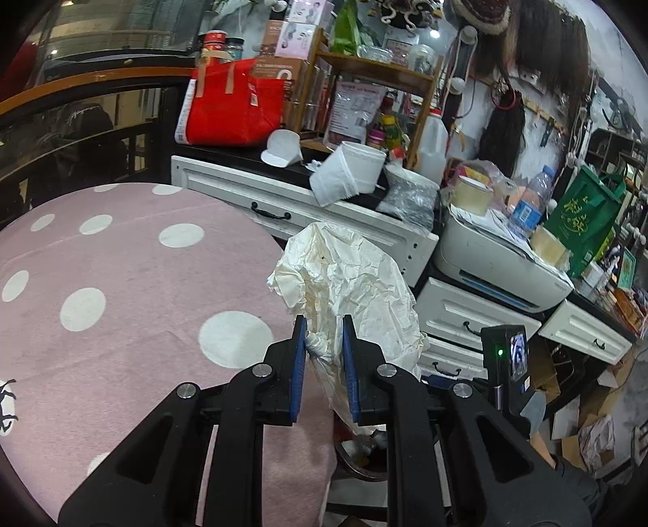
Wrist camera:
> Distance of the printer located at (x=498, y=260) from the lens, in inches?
17.9 inches
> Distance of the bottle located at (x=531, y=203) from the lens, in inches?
16.5 inches
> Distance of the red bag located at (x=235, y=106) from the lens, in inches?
20.9 inches
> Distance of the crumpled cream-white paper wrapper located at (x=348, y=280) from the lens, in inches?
5.5 inches
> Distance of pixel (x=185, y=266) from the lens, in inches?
11.0 inches
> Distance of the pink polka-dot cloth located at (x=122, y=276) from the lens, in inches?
9.1 inches
